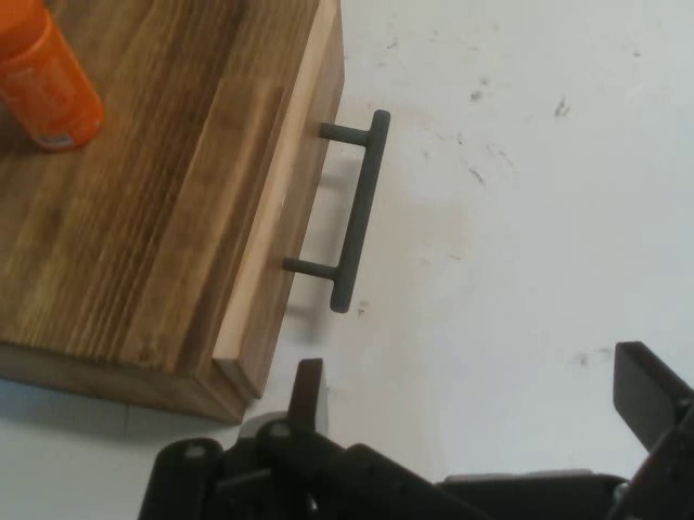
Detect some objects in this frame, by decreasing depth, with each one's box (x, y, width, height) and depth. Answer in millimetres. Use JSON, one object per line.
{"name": "wooden drawer box", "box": [0, 0, 344, 422], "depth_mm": 419}
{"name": "orange bottle", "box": [0, 0, 103, 151], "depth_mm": 408}

